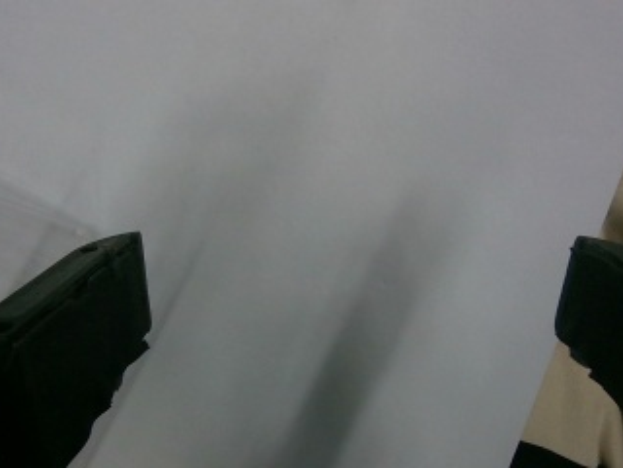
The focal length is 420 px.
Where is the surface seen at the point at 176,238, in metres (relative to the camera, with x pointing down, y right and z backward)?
(0.002, -0.058, -0.181)

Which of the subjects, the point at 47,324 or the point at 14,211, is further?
the point at 14,211

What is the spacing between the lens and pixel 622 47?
19.4cm

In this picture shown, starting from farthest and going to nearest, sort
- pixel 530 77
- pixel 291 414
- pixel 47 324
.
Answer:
pixel 530 77
pixel 291 414
pixel 47 324

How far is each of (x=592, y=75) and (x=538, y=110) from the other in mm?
32

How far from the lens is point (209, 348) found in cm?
17.4

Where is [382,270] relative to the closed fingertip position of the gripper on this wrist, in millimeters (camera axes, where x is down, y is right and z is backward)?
(8, 20, -65)

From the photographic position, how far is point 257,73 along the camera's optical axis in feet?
0.636

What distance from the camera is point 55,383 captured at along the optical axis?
0.208 feet

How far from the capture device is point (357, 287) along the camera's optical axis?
178 millimetres

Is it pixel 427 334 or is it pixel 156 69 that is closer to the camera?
pixel 427 334

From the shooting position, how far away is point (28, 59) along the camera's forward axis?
0.643 ft

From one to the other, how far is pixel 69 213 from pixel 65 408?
0.461ft

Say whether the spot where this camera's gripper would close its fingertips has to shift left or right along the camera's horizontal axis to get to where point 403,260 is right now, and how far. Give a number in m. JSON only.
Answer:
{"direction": "right", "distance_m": 0.029}

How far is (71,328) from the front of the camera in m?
0.066

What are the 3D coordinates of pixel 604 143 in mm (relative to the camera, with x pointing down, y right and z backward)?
(-40, 131, -187)

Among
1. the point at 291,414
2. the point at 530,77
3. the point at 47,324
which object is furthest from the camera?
the point at 530,77

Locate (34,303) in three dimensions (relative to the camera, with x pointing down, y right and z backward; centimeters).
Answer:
(1.0, -4.2, -6.4)

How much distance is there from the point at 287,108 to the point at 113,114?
0.258ft

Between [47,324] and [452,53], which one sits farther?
[452,53]

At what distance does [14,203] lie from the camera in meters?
0.184

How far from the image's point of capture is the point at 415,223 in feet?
0.596

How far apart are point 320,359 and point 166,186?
99mm

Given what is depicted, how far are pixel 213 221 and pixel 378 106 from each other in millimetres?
90

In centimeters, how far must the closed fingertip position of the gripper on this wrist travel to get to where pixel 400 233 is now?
7.4

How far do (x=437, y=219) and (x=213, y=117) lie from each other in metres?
0.109

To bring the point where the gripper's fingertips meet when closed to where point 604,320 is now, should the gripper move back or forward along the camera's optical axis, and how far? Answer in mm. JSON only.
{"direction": "back", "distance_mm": 36}
